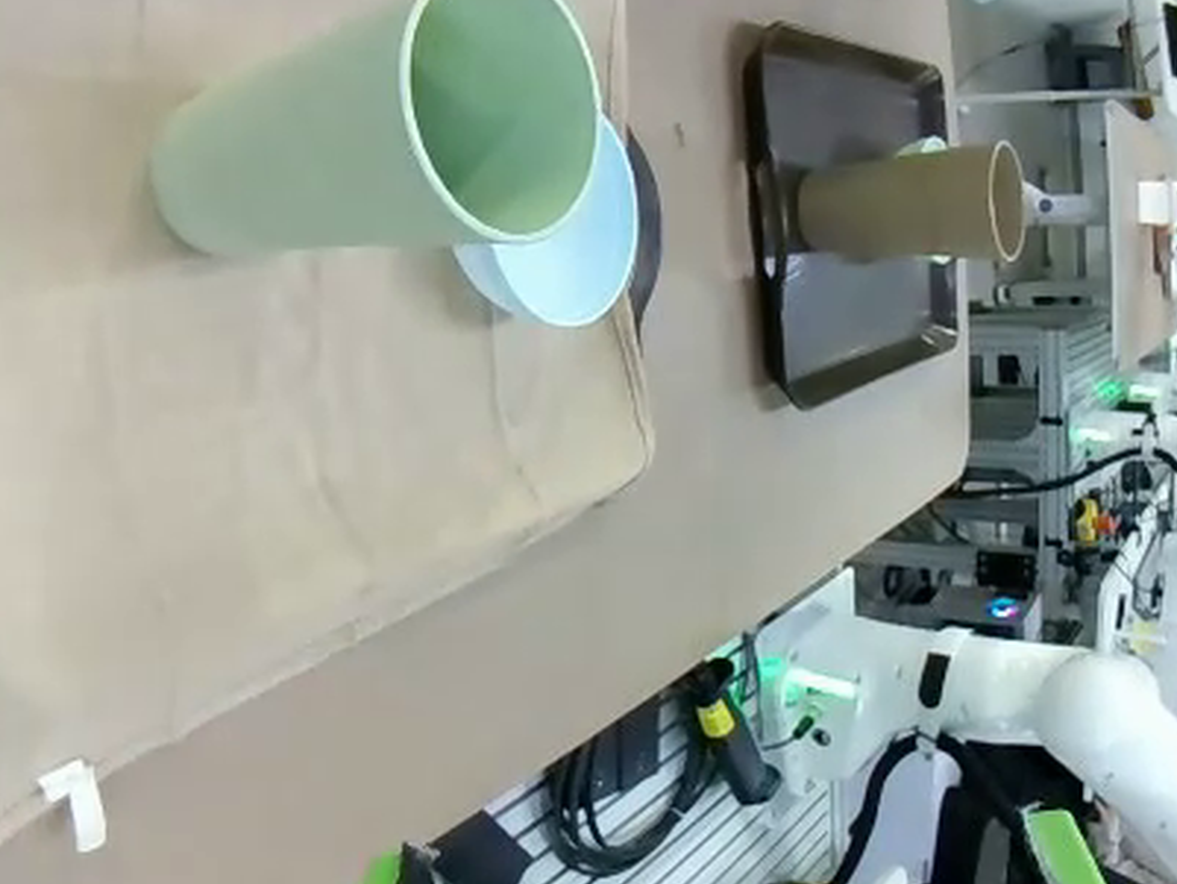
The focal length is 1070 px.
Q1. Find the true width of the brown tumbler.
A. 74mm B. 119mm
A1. A

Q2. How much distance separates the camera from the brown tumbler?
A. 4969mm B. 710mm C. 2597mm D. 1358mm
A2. B

